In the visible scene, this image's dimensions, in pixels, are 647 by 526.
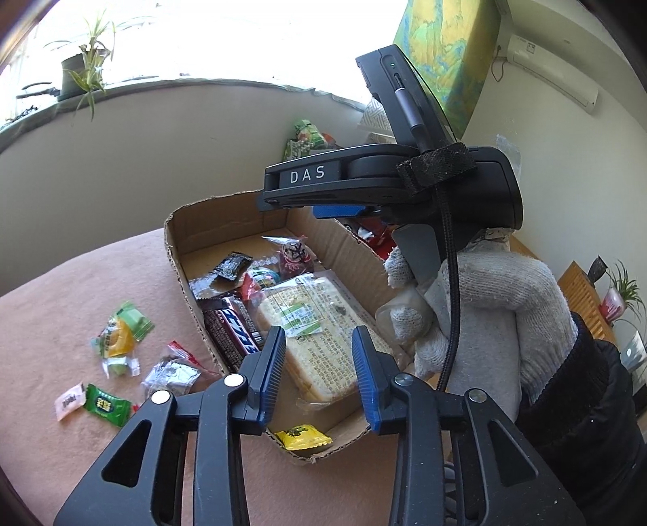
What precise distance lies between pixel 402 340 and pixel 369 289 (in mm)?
136

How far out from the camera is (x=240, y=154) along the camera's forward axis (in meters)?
0.70

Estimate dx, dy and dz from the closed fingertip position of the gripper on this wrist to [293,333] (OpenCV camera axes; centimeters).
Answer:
(-2.0, 1.6, 5.9)

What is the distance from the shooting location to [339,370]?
16.7cm

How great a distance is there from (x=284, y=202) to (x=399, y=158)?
6.4 cm

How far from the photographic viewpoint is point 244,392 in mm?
74

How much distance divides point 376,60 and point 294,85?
0.72m

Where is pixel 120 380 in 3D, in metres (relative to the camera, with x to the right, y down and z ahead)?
(-0.169, 0.095, 0.144)

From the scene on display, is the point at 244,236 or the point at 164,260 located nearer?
the point at 164,260

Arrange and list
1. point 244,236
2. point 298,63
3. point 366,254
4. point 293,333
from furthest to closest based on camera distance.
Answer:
point 298,63, point 244,236, point 366,254, point 293,333

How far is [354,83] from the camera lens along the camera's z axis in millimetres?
790

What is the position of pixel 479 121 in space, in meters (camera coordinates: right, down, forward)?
(1.337, -1.220, 1.476)

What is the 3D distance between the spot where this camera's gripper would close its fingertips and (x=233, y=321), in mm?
77

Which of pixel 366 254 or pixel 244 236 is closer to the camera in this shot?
pixel 366 254

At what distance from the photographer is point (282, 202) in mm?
130

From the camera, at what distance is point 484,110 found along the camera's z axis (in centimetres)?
139.7

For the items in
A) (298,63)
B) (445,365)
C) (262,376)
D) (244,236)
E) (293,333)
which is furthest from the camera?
(298,63)

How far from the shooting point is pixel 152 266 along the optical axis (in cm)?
24.2

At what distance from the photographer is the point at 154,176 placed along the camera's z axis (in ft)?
1.78

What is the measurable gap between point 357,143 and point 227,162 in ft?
2.01

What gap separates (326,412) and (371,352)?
11.4 centimetres

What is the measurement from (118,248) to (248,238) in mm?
180

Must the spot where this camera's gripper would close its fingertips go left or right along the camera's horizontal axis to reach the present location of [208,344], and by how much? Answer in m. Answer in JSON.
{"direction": "left", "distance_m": 0.069}

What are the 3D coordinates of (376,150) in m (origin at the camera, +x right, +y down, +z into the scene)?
(0.024, -0.049, 0.094)

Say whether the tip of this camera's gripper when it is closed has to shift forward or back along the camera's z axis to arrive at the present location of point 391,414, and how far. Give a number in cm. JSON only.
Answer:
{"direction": "back", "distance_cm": 6.3}

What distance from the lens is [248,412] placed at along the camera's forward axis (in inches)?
2.63
